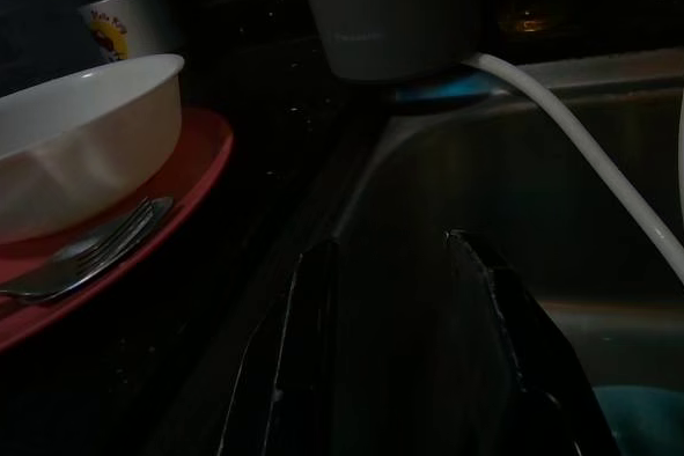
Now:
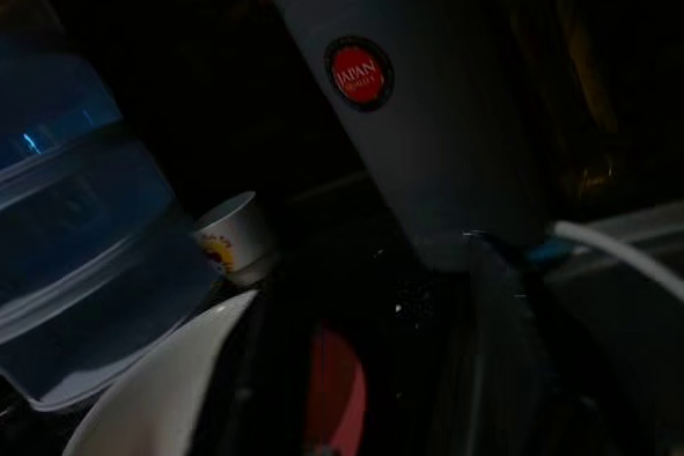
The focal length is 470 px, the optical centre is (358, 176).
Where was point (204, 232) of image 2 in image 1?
[94, 8]
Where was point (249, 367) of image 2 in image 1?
on the gripper
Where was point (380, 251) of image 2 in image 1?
[292, 66]
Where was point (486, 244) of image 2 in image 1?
on the gripper
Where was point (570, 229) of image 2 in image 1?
[494, 64]
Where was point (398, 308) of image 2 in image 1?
[294, 109]
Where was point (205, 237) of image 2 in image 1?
[95, 16]
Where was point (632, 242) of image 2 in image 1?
[551, 88]
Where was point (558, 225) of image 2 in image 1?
[484, 58]
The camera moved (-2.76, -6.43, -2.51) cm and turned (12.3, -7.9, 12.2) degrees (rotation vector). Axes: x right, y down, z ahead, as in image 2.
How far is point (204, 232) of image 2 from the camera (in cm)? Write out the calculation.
In image 1: (94, 8)
Lens distortion: small
Without the rotation = (94, 8) rotated by (-12.3, 7.9, -12.2) degrees = (166, 168)
Shift in y = 168 − 232 = -64 px
Pixels from centre = 168 − 176 = -8 px
Depth = (focal length × move down − pixels from centre × move ahead) ÷ shift = (470 × (-6.43) − (-8) × (-2.51)) ÷ (-64) = (-3022.1 − 20.08) ÷ (-64) = -3042.18 ÷ (-64) = 47.5 cm
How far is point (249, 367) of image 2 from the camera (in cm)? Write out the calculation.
In image 1: it moves with the camera, so can't triangulate
Depth by eye ≈ 7.1 cm
